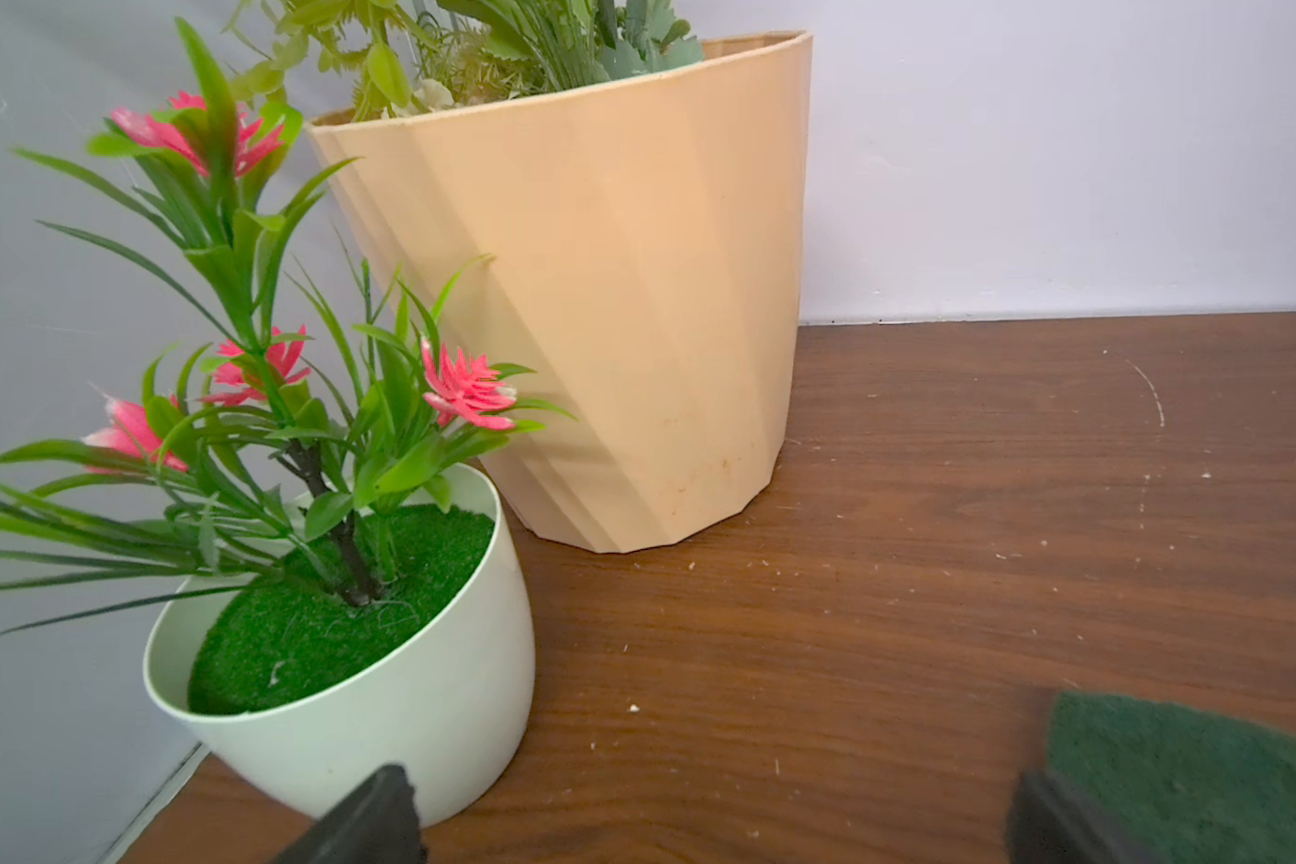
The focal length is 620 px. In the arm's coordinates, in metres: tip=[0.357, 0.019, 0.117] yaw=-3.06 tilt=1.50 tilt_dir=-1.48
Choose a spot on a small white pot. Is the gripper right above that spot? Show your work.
Small white pot: pixel (435, 711)
Going straight down, the gripper lands: below the image
Gap right in the image ≈ -0.081 m
Gap up in the image ≈ 0.053 m
Image right, in the arm's axes = (cos(yaw), sin(yaw)) = (cos(-3.06), sin(-3.06)) = (-0.997, -0.082)
Image up, in the arm's axes = (-sin(yaw), cos(yaw)) = (0.082, -0.997)
Move = gap right × image right + gap up × image up = -0.081 × (-0.997, -0.082) + 0.053 × (0.082, -0.997) = (0.085, -0.046) m
New position = tip + move = (0.357, 0.019) + (0.085, -0.046) = (0.442, -0.027) m
Distance to move = √(0.085² + (-0.046)²) = 0.097 m
Lined up (within 0.02 m)? 0.097 ≥ 0.02, so no
